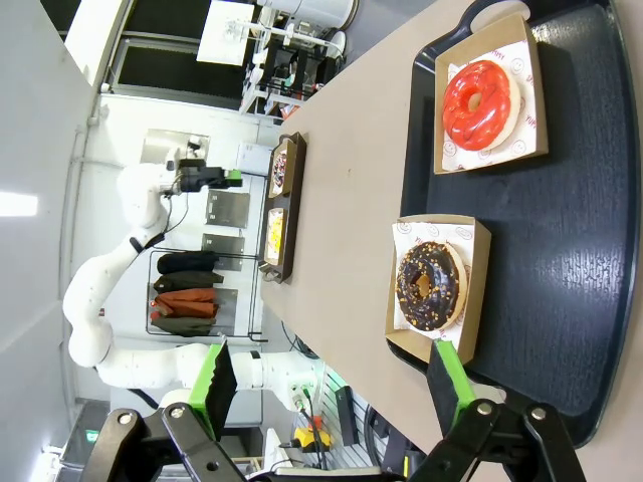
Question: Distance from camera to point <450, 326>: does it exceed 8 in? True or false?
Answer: true

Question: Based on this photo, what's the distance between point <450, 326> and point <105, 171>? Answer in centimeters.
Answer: 457.9 cm

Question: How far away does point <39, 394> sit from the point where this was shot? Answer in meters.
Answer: 2.717 m

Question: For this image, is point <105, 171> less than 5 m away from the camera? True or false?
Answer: true

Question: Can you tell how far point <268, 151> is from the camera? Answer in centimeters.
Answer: 448.7 cm

